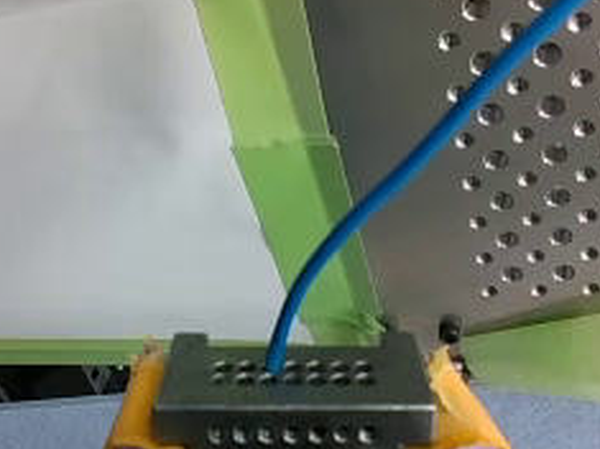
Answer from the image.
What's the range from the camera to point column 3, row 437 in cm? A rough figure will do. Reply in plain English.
Around 46cm.
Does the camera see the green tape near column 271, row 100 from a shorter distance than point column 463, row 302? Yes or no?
yes
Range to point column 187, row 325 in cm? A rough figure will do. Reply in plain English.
About 41cm.
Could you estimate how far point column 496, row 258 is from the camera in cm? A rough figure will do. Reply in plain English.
Estimated at 33cm.
